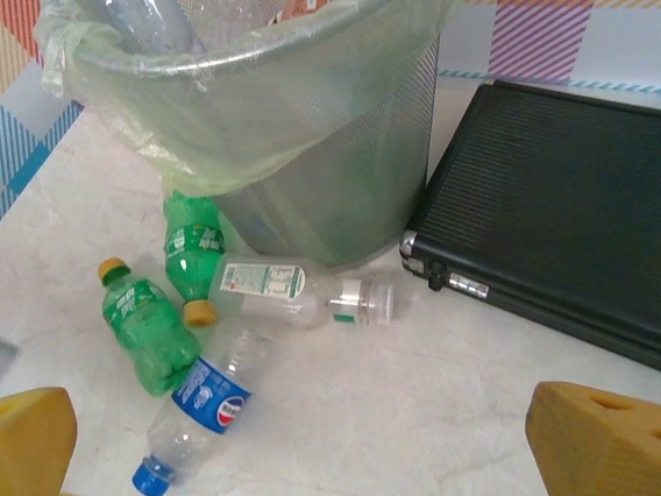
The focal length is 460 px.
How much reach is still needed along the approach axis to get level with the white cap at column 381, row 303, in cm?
Approximately 25.0 centimetres.
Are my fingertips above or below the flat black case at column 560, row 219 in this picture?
Below.
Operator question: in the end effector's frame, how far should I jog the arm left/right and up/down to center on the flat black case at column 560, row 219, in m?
Right 0.209 metres / down 0.073 metres.
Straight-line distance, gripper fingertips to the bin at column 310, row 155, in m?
Approximately 0.216 metres.
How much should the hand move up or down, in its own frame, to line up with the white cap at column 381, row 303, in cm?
Down 14.4 centimetres.
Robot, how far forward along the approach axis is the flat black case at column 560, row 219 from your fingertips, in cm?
Approximately 26.1 centimetres.
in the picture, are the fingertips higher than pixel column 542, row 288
No.
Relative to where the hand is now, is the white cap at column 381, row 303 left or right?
Right.
